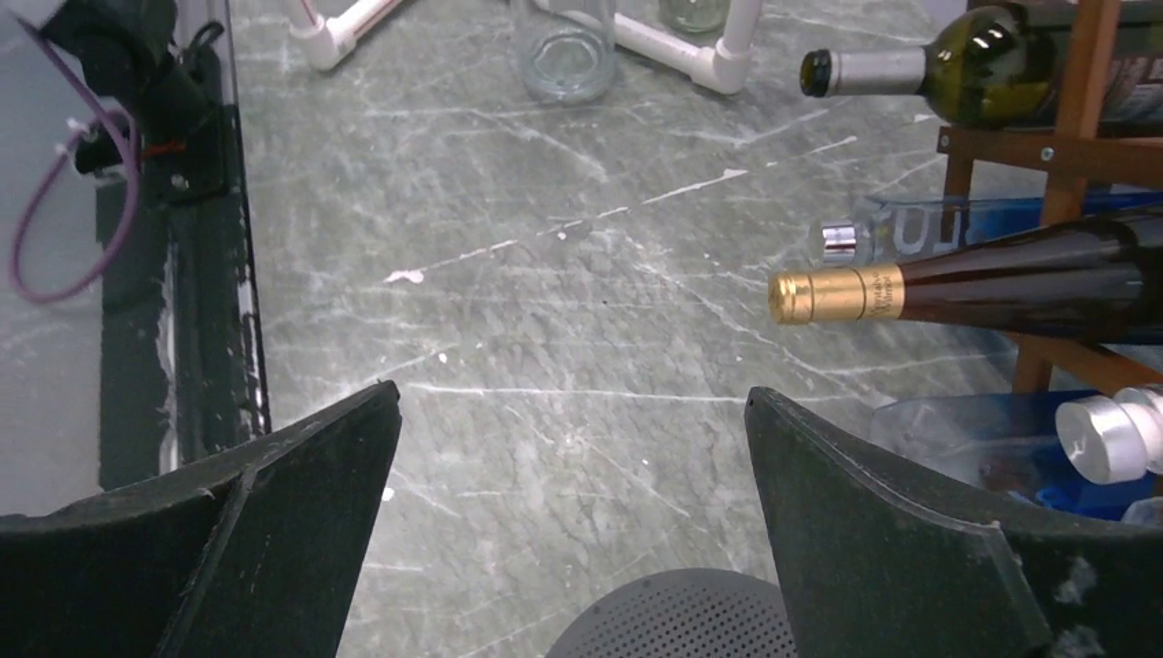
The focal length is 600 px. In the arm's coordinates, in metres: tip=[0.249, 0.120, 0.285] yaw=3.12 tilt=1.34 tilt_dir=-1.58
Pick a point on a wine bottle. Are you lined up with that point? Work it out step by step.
Wine bottle: at (1063, 281)
Where the gripper would land, going straight down: (600, 542)
Gap right in the picture ≈ 0.233 m
Gap up in the picture ≈ 0.101 m
Picture right, in the arm's axes = (cos(yaw), sin(yaw)) = (cos(3.12), sin(3.12)) = (-1.000, 0.022)
Picture up, in the arm's axes = (-sin(yaw), cos(yaw)) = (-0.022, -1.000)
Move = gap right × picture right + gap up × picture up = 0.233 × (-1.000, 0.022) + 0.101 × (-0.022, -1.000) = (-0.235, -0.096) m
New position = tip + move = (0.249, 0.120) + (-0.235, -0.096) = (0.014, 0.024) m
Length of the move = √((-0.235)² + (-0.096)²) = 0.254 m
Lined up (within 0.02 m)? 0.254 ≥ 0.02, so no
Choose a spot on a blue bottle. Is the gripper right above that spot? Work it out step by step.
Blue bottle: at (894, 232)
Where the gripper would land, going straight down: (600, 542)
Gap right in the picture ≈ 0.198 m
Gap up in the picture ≈ 0.182 m
Picture right, in the arm's axes = (cos(yaw), sin(yaw)) = (cos(3.12), sin(3.12)) = (-1.000, 0.022)
Picture up, in the arm's axes = (-sin(yaw), cos(yaw)) = (-0.022, -1.000)
Move = gap right × picture right + gap up × picture up = 0.198 × (-1.000, 0.022) + 0.182 × (-0.022, -1.000) = (-0.202, -0.178) m
New position = tip + move = (0.249, 0.120) + (-0.202, -0.178) = (0.047, -0.058) m
Length of the move = √((-0.202)² + (-0.178)²) = 0.269 m
Lined up (within 0.02 m)? 0.269 ≥ 0.02, so no
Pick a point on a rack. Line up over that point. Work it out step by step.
Rack: at (1080, 158)
Where the gripper would land, going straight down: (600, 542)
Gap right in the picture ≈ 0.261 m
Gap up in the picture ≈ 0.173 m
Picture right, in the arm's axes = (cos(yaw), sin(yaw)) = (cos(3.12), sin(3.12)) = (-1.000, 0.022)
Picture up, in the arm's axes = (-sin(yaw), cos(yaw)) = (-0.022, -1.000)
Move = gap right × picture right + gap up × picture up = 0.261 × (-1.000, 0.022) + 0.173 × (-0.022, -1.000) = (-0.265, -0.167) m
New position = tip + move = (0.249, 0.120) + (-0.265, -0.167) = (-0.016, -0.047) m
Length of the move = √((-0.265)² + (-0.167)²) = 0.313 m
Lined up to begin with (within 0.02 m)? 0.313 ≥ 0.02, so no
